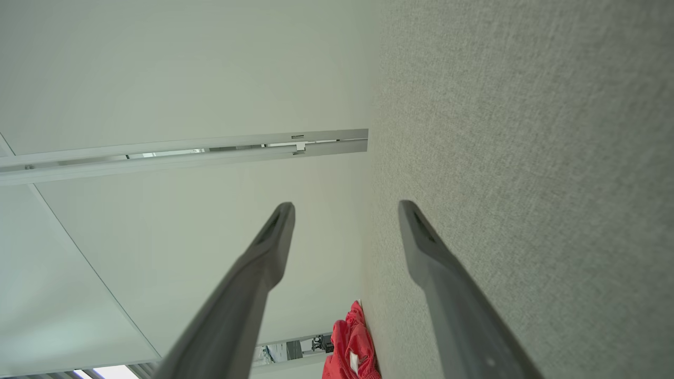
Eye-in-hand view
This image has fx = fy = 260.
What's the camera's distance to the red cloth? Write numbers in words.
Fifty-three centimetres.
